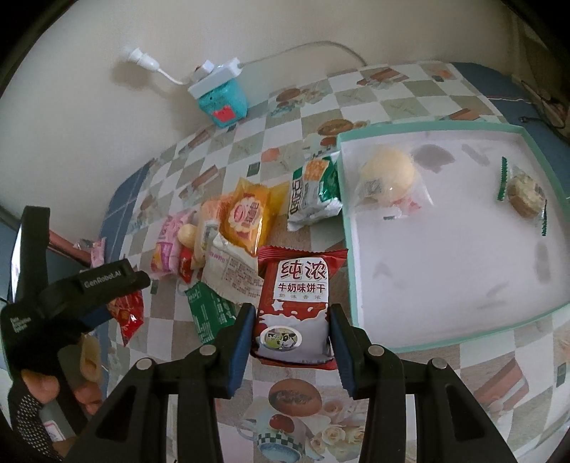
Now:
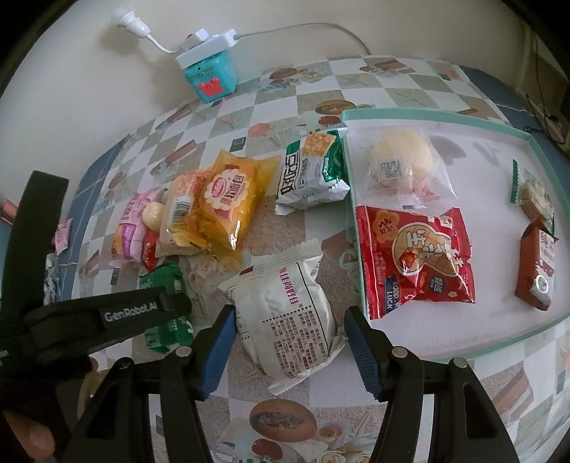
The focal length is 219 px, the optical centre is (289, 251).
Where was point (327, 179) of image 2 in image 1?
[322, 200]
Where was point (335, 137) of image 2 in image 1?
[328, 162]
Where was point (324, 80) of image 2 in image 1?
[324, 99]
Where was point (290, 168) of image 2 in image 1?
[296, 192]
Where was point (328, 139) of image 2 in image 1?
[323, 165]
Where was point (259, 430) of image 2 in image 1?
[276, 406]
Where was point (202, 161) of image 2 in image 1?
[224, 187]
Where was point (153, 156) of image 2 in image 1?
[180, 180]
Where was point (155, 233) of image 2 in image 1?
[190, 250]
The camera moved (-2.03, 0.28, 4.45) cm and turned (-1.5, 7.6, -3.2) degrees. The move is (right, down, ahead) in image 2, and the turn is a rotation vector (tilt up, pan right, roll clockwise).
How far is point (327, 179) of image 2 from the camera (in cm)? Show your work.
Match in image 1: (322, 200)
Lens distortion: small
Corrected for the turn = (322, 200) rotated by (1.5, -7.6, 3.2) degrees = (296, 196)
Disparity in x = 296 - 327 = -31 px
Pixels from centre = 296 - 289 = 7 px
Depth = (focal length · move right - pixels from centre · move ahead) / disparity = (219 · (-2.03) - 7 · 4.45) / (-31) = (-444.57 - 31.15) / (-31) = -475.72 / (-31) = 15.3 cm
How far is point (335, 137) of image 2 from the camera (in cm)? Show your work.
Match in image 1: (328, 162)
Lens distortion: too large to triangulate
Depth by eye ≈ 15.7 cm
